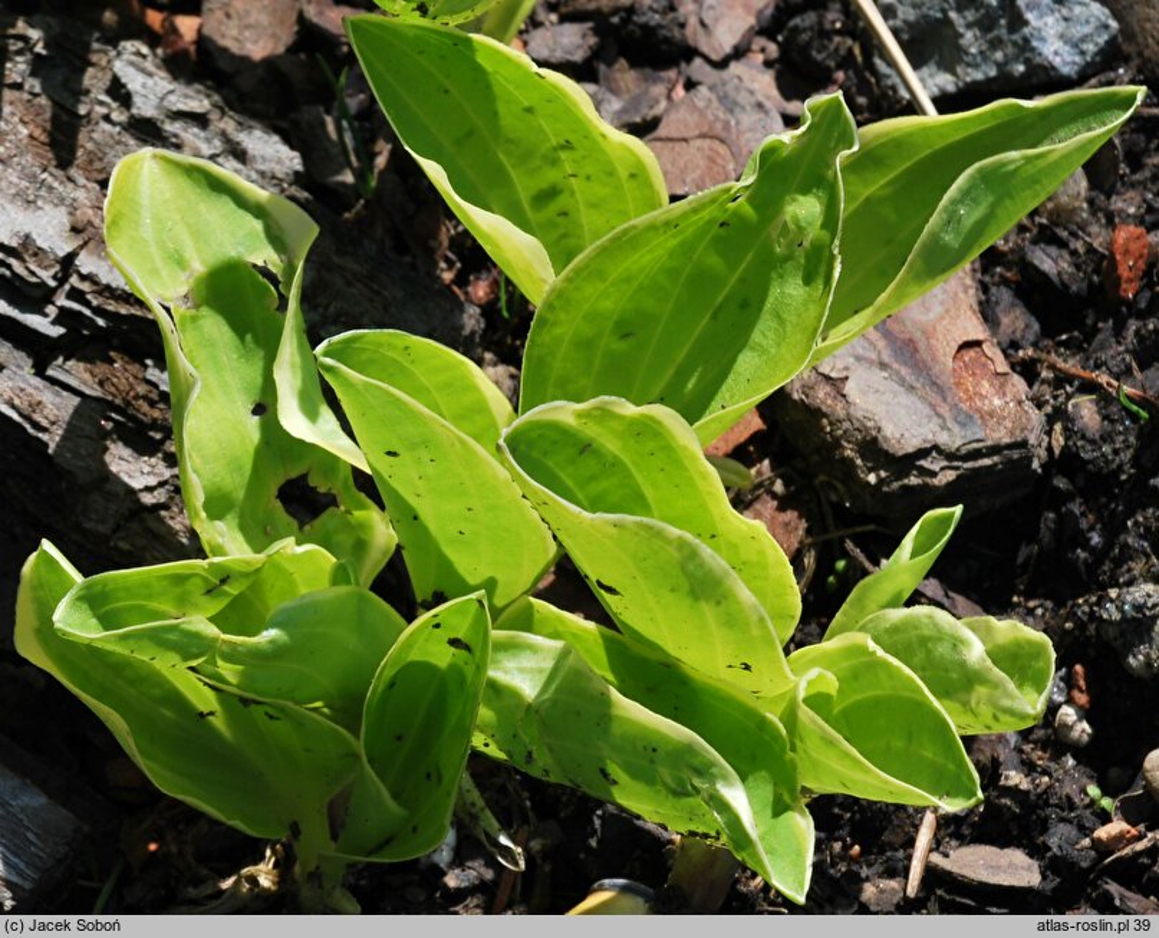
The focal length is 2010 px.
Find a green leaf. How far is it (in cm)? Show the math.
Location: (239, 356)
Edge pixels: (152, 150), (364, 581)
Span in pixels = sqrt((364 - 152)^2 + (581 - 150)^2) = 480 px
True span: about 7.5 cm
Depth = focal length * true span / span in pixels = 2010 * 7.5 / 480 = 31.4 cm
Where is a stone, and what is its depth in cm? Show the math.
Location: (918, 411)
Edge pixels: (777, 417), (1033, 408)
Span in pixels = sqrt((1033 - 777)^2 + (417 - 408)^2) = 256 px
True span: about 4.7 cm
Depth = focal length * true span / span in pixels = 2010 * 4.7 / 256 = 36.9 cm
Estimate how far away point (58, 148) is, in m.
0.352
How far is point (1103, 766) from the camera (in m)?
0.357
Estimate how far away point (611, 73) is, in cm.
41.5
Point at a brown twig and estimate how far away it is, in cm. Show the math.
Location: (921, 853)
Edge pixels: (909, 898), (931, 808)
Span in pixels = sqrt((931 - 909)^2 + (898 - 808)^2) = 93 px
True span: about 1.6 cm
Depth = focal length * true span / span in pixels = 2010 * 1.6 / 93 = 34.6 cm
